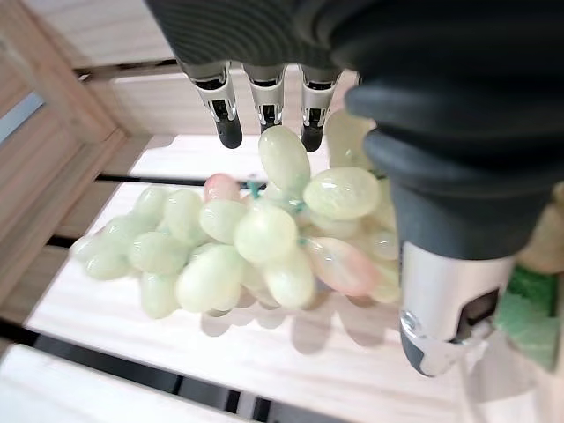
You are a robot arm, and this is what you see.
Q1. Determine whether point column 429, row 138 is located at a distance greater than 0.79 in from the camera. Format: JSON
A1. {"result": true}

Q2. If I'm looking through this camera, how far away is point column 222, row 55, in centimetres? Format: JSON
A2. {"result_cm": 7.6}

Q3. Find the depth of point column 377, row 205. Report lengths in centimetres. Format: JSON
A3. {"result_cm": 11.9}

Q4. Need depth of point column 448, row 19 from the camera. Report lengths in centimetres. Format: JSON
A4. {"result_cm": 3.7}

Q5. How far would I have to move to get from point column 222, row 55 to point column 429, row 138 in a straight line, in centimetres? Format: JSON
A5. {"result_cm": 6.0}

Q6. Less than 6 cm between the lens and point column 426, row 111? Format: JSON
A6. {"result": true}

